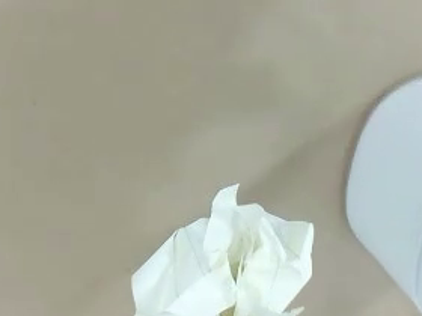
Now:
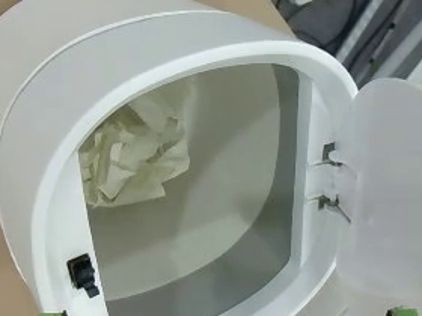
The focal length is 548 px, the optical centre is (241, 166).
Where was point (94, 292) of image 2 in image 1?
out of view
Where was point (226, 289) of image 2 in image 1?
out of view
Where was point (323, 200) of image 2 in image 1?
out of view
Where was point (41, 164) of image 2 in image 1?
out of view
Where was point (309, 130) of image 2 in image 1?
out of view
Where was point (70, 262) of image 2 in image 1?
out of view
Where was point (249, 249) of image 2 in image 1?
out of view
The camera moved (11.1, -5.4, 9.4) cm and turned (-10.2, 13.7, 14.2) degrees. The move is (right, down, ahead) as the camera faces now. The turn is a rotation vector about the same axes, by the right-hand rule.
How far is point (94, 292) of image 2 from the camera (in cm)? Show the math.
In image 1: out of view, so can't triangulate
Depth by eye ≈ 16.8 cm
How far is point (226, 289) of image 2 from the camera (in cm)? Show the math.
In image 1: out of view, so can't triangulate
Depth by eye ≈ 24.6 cm
